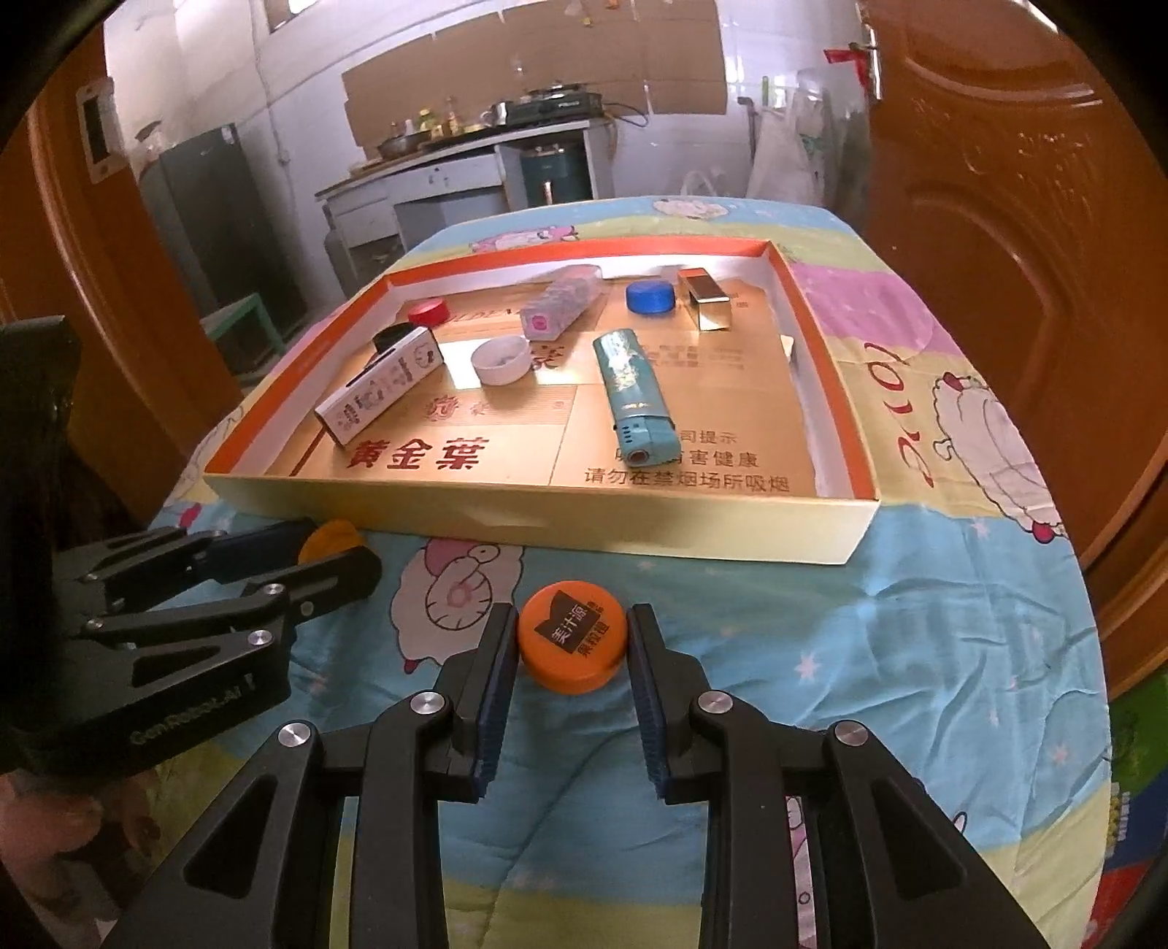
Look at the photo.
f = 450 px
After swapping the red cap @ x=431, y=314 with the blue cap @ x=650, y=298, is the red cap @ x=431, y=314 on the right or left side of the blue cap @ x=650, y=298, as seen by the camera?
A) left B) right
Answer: B)
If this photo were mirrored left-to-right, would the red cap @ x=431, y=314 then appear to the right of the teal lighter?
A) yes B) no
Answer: A)
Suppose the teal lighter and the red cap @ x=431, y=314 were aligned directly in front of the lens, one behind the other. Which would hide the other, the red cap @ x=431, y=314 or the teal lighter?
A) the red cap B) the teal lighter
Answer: B)
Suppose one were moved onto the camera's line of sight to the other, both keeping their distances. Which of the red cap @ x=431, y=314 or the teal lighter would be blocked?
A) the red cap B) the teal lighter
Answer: A)
